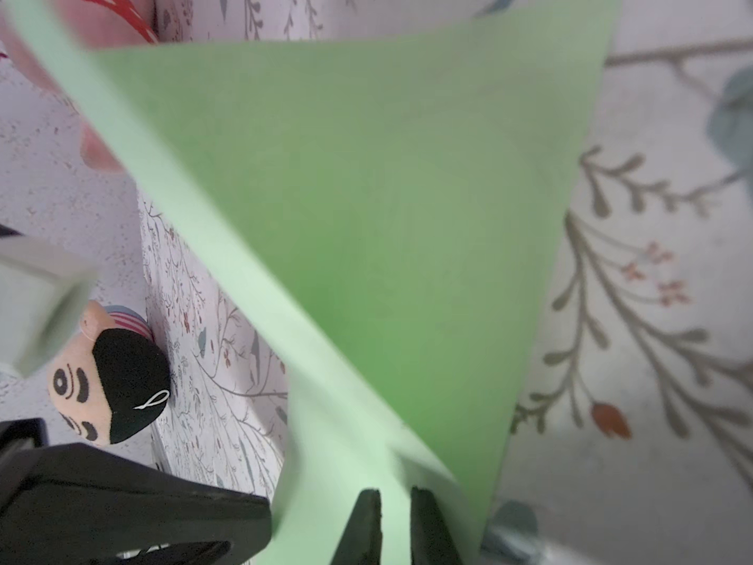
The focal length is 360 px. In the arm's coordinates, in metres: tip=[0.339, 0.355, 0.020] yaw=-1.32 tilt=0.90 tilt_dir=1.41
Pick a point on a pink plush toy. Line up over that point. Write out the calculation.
Pink plush toy: pixel (107, 22)
Going straight down, the gripper lands at: (417, 496)
Offset right in the picture ≈ -0.197 m
Offset up in the picture ≈ 0.179 m
Picture right, in the arm's axes = (cos(yaw), sin(yaw)) = (cos(-1.32), sin(-1.32)) = (0.248, -0.969)
Picture up, in the arm's axes = (-sin(yaw), cos(yaw)) = (0.969, 0.248)
Move = offset right · picture right + offset up · picture up = -0.197 · (0.248, -0.969) + 0.179 · (0.969, 0.248) = (0.125, 0.235) m
Goal = tip + move = (0.339, 0.355) + (0.125, 0.235) = (0.464, 0.590) m
Distance to move = √(0.125² + 0.235²) = 0.266 m
Already lined up (within 0.02 m)? 0.266 ≥ 0.02, so no
